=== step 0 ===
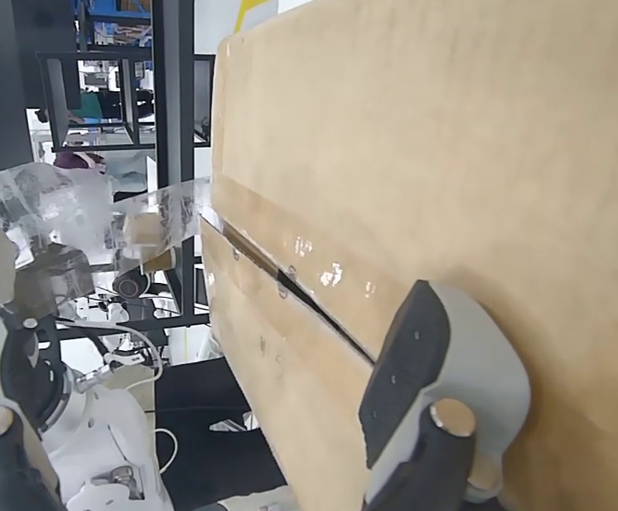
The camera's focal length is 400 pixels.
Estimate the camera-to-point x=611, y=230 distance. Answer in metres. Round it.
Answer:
Roughly 0.09 m
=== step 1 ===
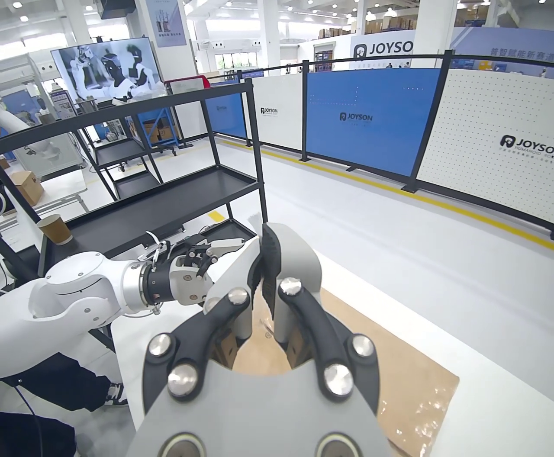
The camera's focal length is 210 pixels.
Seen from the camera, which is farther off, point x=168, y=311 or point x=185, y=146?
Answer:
Point x=185, y=146
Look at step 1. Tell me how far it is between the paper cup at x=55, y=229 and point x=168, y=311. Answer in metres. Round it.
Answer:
Roughly 0.45 m
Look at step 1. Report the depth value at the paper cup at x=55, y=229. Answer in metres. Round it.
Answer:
Roughly 0.61 m
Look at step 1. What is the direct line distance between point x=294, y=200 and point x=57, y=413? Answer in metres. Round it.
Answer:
Roughly 2.01 m
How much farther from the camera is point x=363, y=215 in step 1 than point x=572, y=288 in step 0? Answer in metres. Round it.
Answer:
1.68 m
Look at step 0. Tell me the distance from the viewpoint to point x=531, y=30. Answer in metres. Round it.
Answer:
Roughly 0.09 m
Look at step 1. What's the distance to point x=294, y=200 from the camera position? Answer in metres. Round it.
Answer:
Roughly 2.02 m
